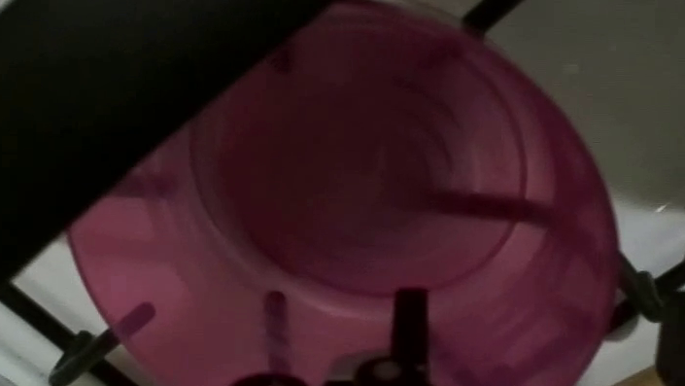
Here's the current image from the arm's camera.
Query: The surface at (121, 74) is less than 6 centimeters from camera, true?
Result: nope
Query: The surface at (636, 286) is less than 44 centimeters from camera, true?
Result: yep
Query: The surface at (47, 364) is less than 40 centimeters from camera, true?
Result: yep
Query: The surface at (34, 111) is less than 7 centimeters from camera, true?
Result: nope
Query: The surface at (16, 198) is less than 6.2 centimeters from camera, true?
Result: nope
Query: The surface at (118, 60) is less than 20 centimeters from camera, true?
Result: yep
